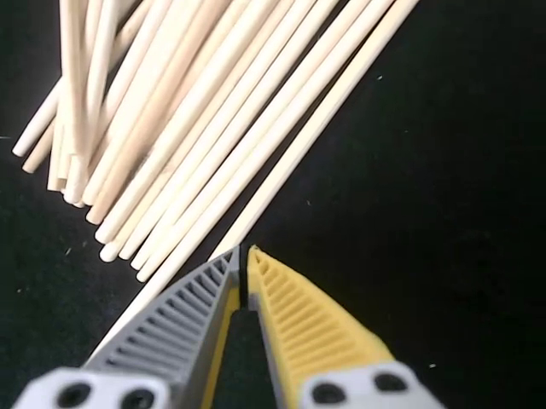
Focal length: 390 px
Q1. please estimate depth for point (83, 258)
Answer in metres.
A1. Roughly 0.150 m

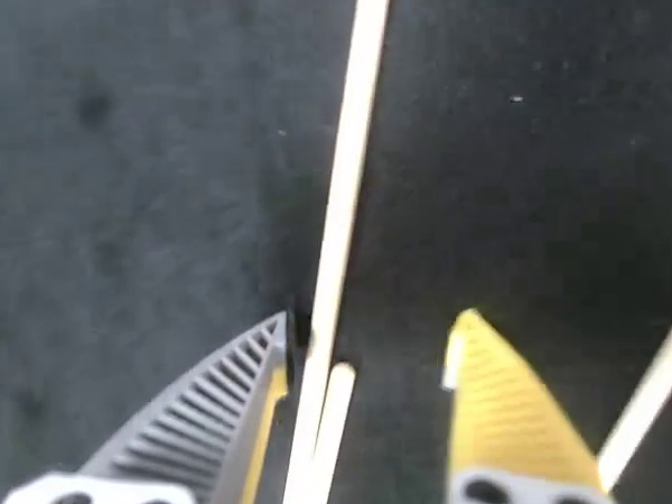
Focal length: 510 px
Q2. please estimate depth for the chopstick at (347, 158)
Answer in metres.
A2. Roughly 0.113 m

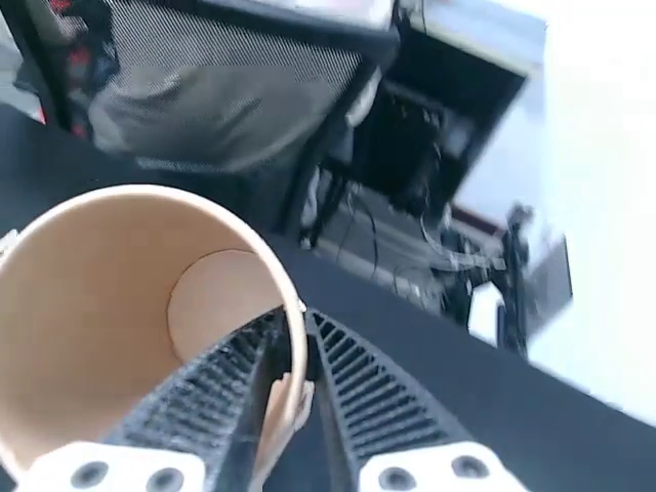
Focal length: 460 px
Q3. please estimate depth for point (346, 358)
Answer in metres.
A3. Roughly 0.108 m

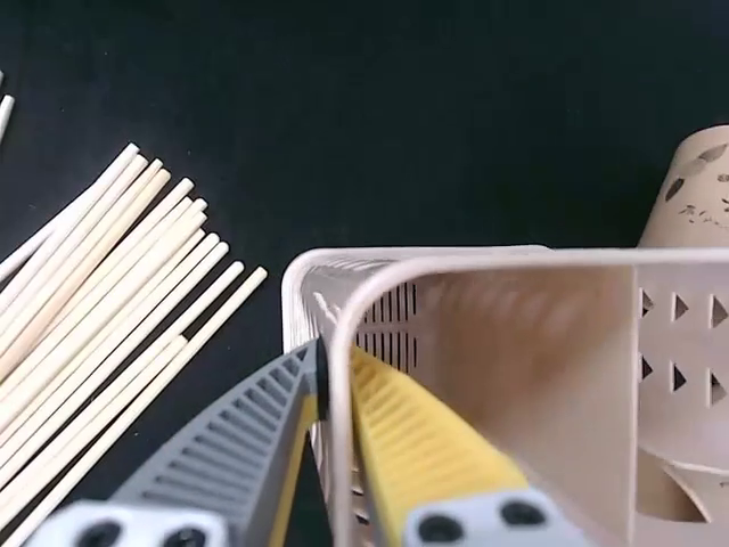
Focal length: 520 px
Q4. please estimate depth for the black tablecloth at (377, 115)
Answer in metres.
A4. Roughly 0.273 m

